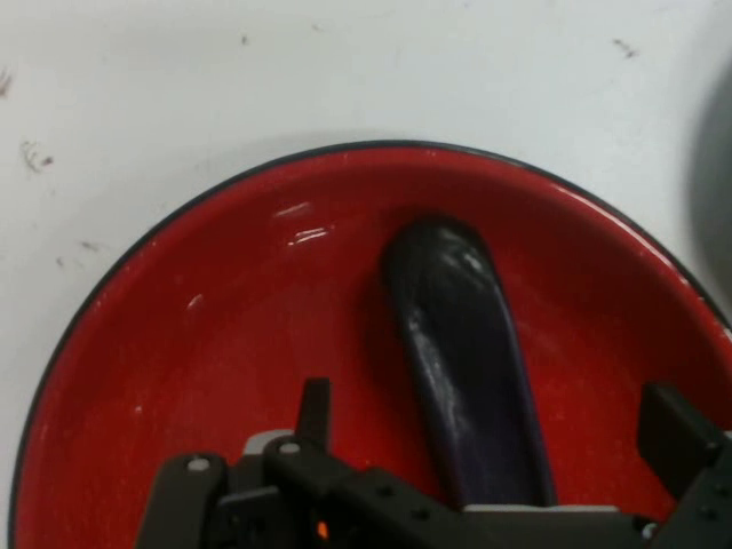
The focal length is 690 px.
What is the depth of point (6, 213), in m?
0.28
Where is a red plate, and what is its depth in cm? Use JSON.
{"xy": [170, 365], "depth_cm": 25.4}
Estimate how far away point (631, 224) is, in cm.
22.7
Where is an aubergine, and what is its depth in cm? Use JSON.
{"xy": [463, 356], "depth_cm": 22.1}
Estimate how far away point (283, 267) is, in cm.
25.8
